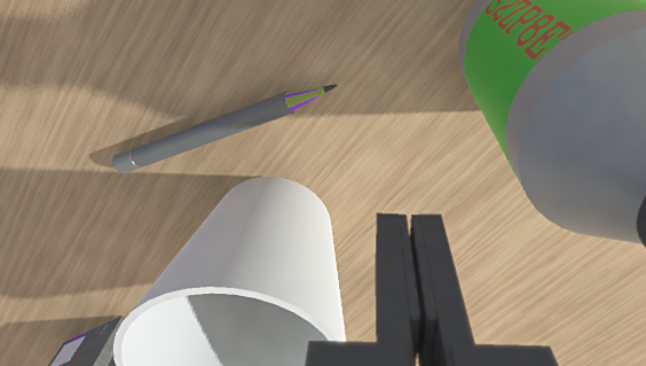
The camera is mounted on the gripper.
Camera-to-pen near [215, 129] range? 21.8 cm
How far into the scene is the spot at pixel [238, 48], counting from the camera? 20.7 cm
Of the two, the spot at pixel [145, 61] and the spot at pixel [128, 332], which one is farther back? The spot at pixel [145, 61]
